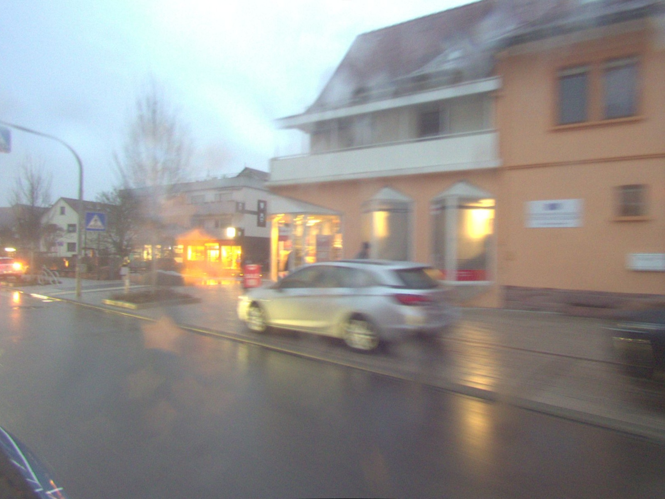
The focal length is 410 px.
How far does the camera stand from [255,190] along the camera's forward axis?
154ft

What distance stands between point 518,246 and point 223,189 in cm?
4041

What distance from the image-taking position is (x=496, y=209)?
37.2ft

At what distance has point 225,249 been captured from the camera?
5580 centimetres

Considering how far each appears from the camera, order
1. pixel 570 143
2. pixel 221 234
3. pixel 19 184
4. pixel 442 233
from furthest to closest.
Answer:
1. pixel 221 234
2. pixel 19 184
3. pixel 442 233
4. pixel 570 143

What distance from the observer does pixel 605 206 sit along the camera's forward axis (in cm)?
996

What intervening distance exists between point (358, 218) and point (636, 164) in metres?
7.67

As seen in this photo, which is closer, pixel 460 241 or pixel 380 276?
pixel 380 276

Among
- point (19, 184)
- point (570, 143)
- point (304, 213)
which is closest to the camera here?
point (570, 143)

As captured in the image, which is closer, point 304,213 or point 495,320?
point 495,320

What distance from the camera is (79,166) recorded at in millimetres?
16337

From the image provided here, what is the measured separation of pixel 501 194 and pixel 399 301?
6663mm

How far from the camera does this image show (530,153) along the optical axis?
10.9m

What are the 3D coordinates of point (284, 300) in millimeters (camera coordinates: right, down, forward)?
(-868, 900, 7681)

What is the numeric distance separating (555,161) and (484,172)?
179cm

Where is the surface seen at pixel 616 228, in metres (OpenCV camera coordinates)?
(6.94, -0.49, 9.83)

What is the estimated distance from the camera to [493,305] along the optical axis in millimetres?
11344

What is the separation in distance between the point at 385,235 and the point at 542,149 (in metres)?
4.78

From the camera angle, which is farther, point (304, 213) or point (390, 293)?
point (304, 213)

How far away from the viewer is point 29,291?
19.1 m

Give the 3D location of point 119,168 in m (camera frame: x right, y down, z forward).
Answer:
(-6.97, -2.58, 13.88)

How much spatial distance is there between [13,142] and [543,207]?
17326mm

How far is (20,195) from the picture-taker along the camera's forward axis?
76.2ft
